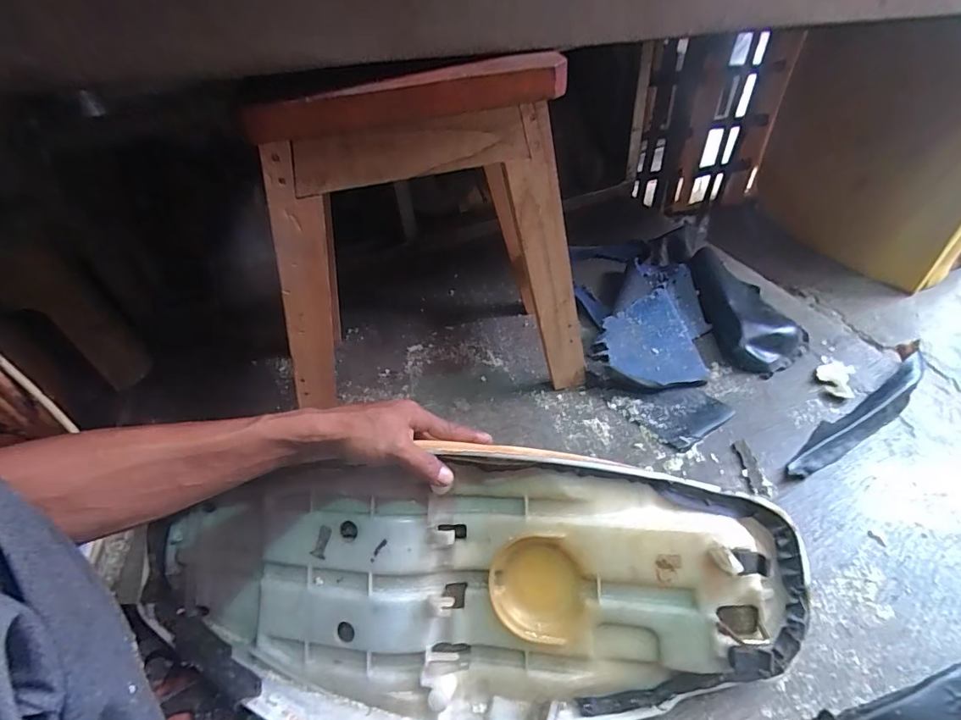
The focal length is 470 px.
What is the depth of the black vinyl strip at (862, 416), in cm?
68.4
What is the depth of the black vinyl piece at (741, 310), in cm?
85.0
